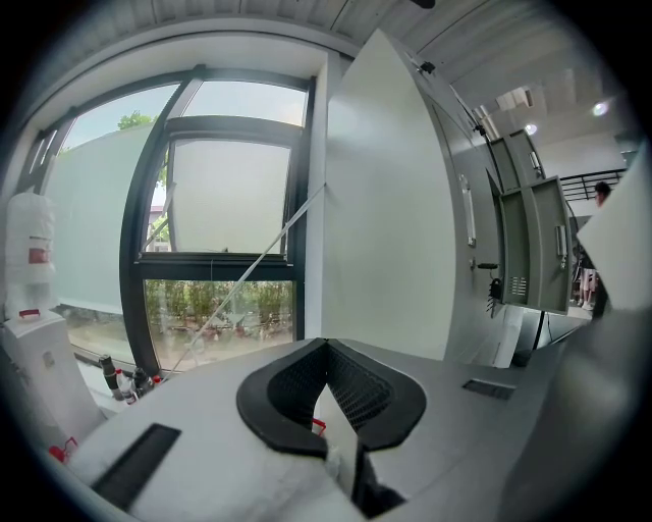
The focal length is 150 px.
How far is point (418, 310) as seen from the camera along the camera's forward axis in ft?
0.62

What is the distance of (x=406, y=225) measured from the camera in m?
0.21

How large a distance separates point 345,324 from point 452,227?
316mm

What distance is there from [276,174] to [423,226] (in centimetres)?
89.4

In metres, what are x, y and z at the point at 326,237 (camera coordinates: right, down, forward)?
(0.001, -0.080, 0.511)

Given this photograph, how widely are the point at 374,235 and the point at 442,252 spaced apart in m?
0.14

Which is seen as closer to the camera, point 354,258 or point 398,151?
point 398,151

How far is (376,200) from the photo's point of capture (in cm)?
27.8

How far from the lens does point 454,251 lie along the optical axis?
14.7 cm

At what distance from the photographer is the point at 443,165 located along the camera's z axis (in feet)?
0.49

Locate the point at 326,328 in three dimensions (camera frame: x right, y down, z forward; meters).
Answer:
(0.001, 0.228, 0.489)

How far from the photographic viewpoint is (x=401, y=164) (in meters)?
0.21

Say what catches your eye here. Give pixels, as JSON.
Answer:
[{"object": "grey vented locker door", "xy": [546, 245]}]

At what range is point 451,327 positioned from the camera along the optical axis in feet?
0.48

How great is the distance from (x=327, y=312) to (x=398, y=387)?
46.2 centimetres

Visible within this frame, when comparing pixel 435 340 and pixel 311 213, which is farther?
pixel 311 213

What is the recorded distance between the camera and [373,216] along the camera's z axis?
0.29m

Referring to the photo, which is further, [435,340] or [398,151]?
[398,151]
